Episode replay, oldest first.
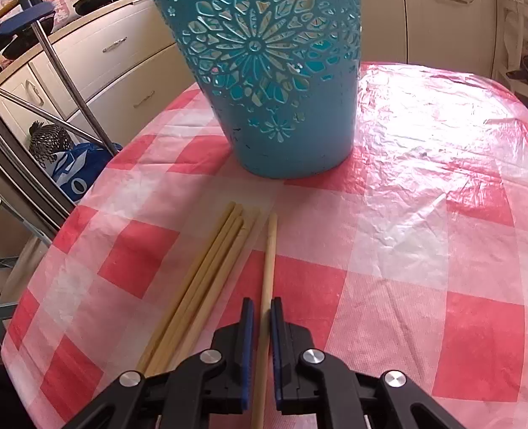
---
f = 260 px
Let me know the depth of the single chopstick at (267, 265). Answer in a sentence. The range from the camera to the single chopstick at (267, 265) is 14.1cm.
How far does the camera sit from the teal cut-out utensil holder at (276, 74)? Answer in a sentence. In this image, the depth of the teal cut-out utensil holder at (276, 74) is roughly 12.1cm.
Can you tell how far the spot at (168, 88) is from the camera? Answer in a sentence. Seen from the camera, the spot at (168, 88) lies at a depth of 120.6cm.
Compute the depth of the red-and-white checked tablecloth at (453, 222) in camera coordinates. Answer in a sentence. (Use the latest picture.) From where the picture was taken, the red-and-white checked tablecloth at (453, 222) is about 13.0cm away.
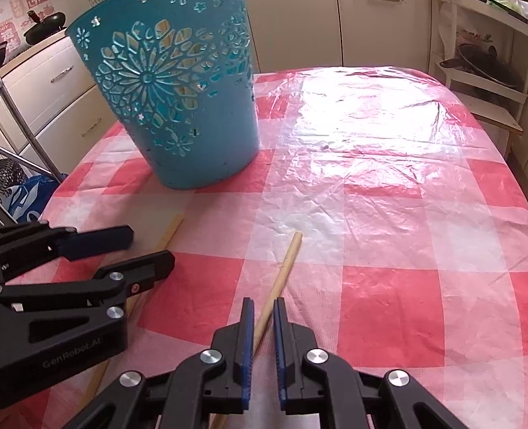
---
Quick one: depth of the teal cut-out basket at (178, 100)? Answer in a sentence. The camera sees the teal cut-out basket at (178, 100) at a depth of 14.4cm.
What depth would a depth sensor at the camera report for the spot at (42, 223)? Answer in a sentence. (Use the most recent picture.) Relative to the camera, the spot at (42, 223) sits at a depth of 12.6cm.
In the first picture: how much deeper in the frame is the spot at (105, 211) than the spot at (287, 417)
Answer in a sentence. Seen from the camera, the spot at (105, 211) lies further off than the spot at (287, 417) by about 12.7cm.
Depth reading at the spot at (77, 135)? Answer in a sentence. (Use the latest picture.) The distance between the lens and the spot at (77, 135) is 96.2cm.
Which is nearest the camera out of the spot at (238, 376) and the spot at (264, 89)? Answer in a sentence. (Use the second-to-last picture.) The spot at (238, 376) and the spot at (264, 89) differ in depth, and the closer of them is the spot at (238, 376).
